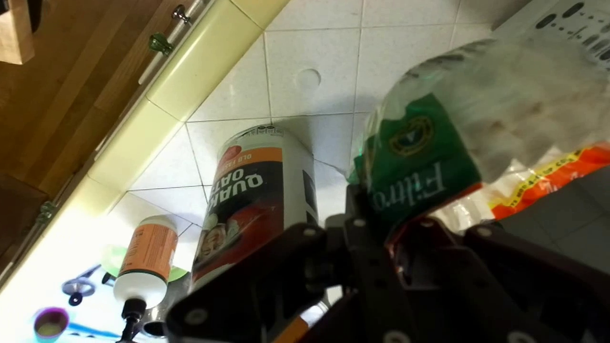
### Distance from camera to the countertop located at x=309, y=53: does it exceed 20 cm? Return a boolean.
True

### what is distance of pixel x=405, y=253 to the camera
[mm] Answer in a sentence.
The z-distance from the camera to pixel x=405, y=253 is 134 mm.

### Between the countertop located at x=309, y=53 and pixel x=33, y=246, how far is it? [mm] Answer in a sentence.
The vector from pixel x=33, y=246 to the countertop located at x=309, y=53 has a length of 537 mm.

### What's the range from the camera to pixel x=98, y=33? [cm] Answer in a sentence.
The camera sees pixel x=98, y=33 at a depth of 123.4 cm.

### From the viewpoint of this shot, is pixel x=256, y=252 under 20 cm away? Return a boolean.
True

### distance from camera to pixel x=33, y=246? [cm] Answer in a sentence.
The distance between the lens and pixel x=33, y=246 is 56.3 cm.

